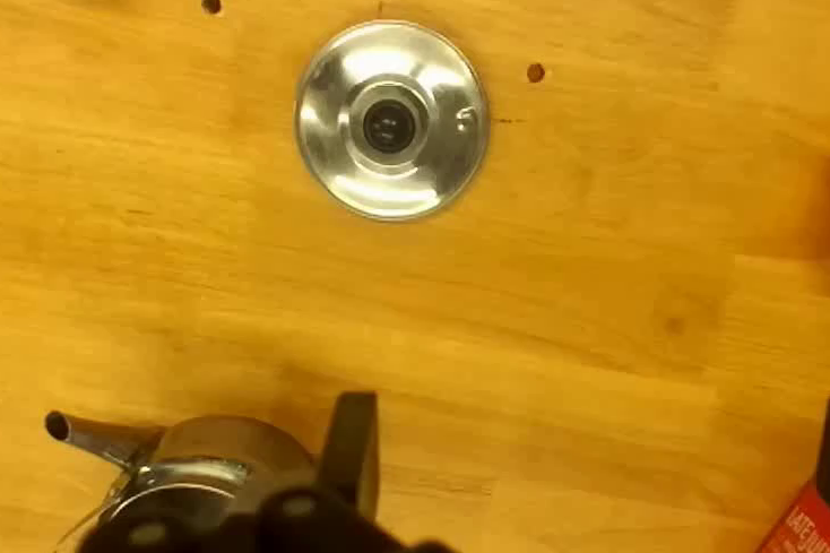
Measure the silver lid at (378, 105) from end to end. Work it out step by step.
True size ~ 9.2 cm
Endpoints: (321, 48), (461, 188)
Apparent size = sqrt((461 - 321)**2 + (188 - 48)**2) = 198 px
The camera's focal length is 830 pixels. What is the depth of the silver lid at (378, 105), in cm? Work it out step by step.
Distance = focal length * true size / apparent size = 830 * 9.2 / 198 = 38.6 cm
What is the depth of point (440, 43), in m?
0.39
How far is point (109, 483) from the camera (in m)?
0.48
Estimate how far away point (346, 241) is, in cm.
43.3
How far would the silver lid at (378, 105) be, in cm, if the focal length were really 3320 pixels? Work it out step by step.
Distance = focal length * true size / apparent size = 3320 * 9.2 / 198 = 154.3 cm
